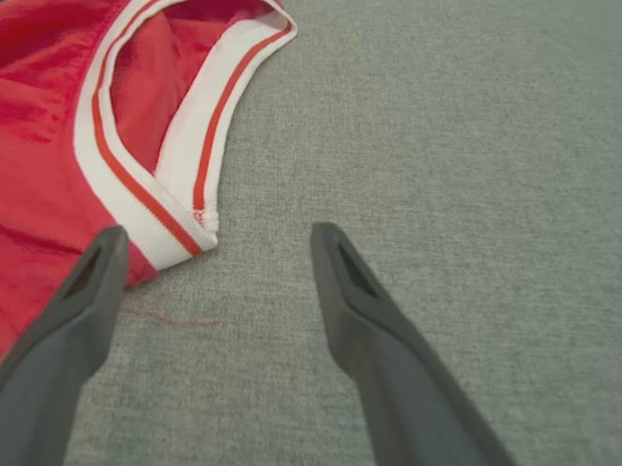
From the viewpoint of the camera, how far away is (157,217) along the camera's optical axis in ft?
0.424

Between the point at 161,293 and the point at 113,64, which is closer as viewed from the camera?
the point at 161,293

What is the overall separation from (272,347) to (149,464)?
0.140 ft

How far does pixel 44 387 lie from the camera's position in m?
0.062

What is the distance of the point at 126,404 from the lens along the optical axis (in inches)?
4.43

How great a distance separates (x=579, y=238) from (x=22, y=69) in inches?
8.25

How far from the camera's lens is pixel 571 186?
19.1cm

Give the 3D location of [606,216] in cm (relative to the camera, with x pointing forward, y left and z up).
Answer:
(18.4, -10.0, 0.6)

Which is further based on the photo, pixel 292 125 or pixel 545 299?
pixel 292 125

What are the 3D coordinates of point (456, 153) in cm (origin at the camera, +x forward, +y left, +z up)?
(19.0, -5.4, 3.1)

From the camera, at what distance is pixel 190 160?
15.6 centimetres

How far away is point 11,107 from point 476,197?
16.9 cm

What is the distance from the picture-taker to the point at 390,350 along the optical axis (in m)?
0.084

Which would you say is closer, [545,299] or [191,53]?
[545,299]

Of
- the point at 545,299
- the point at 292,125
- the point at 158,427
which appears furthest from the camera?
the point at 292,125

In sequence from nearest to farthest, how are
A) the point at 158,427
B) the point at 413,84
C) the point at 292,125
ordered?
the point at 158,427 → the point at 292,125 → the point at 413,84

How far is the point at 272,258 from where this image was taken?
145mm

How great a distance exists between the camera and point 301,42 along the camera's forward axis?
0.739ft

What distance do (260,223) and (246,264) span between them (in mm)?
17

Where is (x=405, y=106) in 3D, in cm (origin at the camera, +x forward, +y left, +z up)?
(20.4, -3.9, 5.3)

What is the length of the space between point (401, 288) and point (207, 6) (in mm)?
158

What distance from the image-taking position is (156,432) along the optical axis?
11.1cm

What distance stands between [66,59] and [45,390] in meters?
0.150
